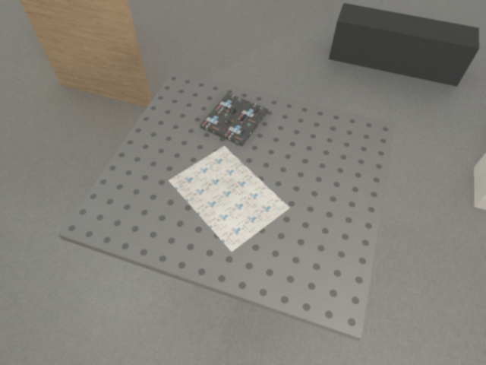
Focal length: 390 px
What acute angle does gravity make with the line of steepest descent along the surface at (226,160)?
About 90°
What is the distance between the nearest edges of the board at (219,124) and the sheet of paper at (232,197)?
About 0.025 m
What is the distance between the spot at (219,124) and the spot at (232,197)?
About 0.274 m
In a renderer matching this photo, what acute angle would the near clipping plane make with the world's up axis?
About 55°
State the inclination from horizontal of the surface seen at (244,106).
About 0°
